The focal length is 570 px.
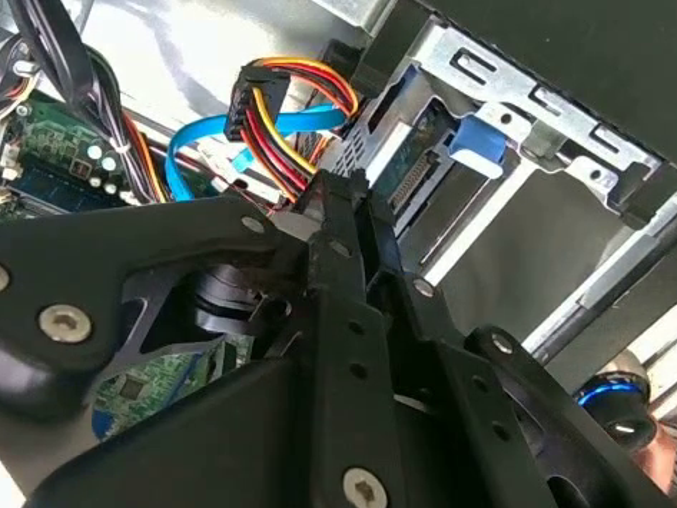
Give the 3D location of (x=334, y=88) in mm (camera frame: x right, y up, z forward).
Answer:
(-2, 61, 208)

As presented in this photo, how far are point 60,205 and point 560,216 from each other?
0.249m

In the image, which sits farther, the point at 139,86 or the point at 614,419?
the point at 614,419

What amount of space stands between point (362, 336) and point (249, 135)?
9.1 centimetres

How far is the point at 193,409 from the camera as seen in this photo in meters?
0.071

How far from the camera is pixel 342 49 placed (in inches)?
11.16

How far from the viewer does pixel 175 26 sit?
29.6 centimetres

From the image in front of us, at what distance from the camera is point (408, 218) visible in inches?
7.49

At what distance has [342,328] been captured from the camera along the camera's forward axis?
0.294 ft

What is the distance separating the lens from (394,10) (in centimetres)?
13.8

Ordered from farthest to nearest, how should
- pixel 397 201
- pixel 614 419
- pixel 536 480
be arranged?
pixel 614 419
pixel 397 201
pixel 536 480

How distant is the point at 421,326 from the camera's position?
0.115 meters

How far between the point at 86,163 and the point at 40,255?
260 millimetres

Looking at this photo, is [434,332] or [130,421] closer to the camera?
[434,332]

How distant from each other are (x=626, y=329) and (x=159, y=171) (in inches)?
8.19

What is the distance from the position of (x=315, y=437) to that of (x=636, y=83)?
12.9 cm

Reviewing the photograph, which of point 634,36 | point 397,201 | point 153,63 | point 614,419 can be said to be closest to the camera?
point 634,36

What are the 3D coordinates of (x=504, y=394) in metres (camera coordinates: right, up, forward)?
(0.027, -0.023, 0.096)

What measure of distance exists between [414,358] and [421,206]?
0.287ft

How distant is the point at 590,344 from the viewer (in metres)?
0.197

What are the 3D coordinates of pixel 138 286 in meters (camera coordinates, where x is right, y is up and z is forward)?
(-0.031, -0.005, 0.087)

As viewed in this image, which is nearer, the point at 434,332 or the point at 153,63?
the point at 434,332

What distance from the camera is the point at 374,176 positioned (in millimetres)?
188
